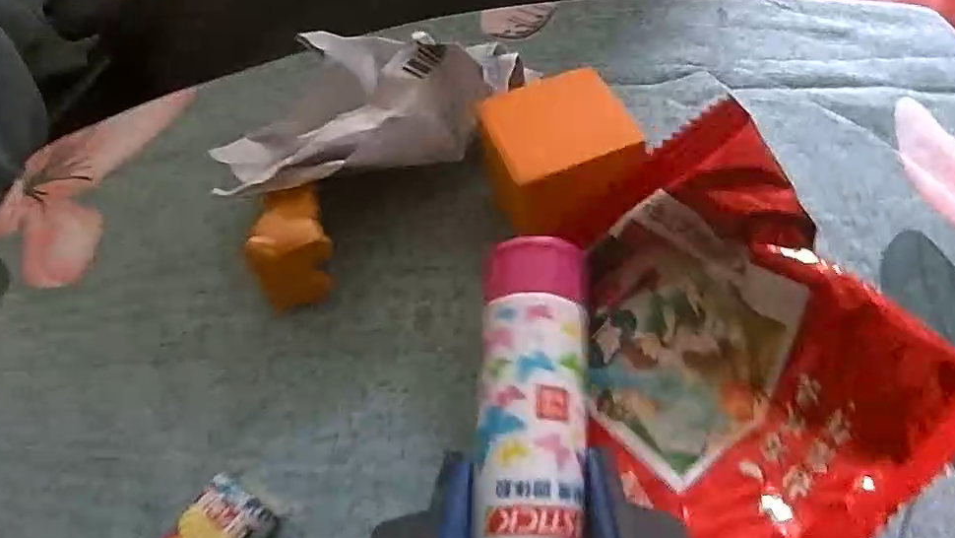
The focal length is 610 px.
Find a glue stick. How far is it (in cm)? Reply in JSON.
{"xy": [532, 438], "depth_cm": 11.3}
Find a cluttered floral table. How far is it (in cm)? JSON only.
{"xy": [727, 44], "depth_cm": 22.0}
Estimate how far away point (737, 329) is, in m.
0.135
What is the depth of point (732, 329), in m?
0.136
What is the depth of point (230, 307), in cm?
18.0
